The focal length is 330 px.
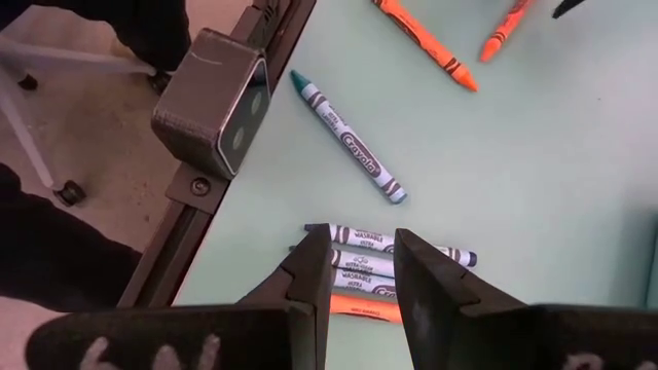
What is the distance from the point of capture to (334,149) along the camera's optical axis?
17.8 cm

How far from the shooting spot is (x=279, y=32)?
0.187 meters

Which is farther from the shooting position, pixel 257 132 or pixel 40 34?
pixel 40 34

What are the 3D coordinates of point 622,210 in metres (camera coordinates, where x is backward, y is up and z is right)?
(-0.207, -0.015, 0.180)

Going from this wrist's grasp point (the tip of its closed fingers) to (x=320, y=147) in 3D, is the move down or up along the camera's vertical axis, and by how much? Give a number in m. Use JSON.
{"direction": "up", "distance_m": 0.039}

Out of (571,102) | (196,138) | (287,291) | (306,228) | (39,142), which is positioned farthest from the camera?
(39,142)

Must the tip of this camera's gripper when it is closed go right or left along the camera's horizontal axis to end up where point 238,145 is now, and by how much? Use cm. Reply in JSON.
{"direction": "left", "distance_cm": 5.2}

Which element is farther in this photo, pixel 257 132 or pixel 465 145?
pixel 465 145

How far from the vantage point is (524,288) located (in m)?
0.181

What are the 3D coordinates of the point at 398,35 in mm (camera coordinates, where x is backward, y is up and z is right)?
(-202, 92, 38)

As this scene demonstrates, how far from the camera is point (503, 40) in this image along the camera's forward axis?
21.5cm

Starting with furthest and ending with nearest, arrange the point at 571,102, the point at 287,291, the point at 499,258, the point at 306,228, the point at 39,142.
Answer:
the point at 39,142, the point at 571,102, the point at 499,258, the point at 306,228, the point at 287,291

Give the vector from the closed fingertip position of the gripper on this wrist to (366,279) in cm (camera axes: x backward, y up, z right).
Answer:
(-5.1, -2.6, 0.4)

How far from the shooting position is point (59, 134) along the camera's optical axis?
93.7 centimetres

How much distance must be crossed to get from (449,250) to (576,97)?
0.478ft

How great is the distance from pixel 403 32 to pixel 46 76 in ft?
3.887

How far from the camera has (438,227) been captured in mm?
179

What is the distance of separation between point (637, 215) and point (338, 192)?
19.2 centimetres

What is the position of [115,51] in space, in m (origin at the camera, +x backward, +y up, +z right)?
(-0.987, 0.402, -0.654)

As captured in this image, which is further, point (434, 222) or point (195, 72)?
point (434, 222)

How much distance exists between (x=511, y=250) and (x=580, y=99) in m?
0.120

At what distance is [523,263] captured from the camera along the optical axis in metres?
0.185

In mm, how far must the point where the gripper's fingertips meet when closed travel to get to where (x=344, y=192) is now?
66

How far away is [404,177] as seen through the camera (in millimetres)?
182

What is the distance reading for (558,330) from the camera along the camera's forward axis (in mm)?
39

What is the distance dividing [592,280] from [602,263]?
0.013m

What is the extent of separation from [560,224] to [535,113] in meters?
0.070
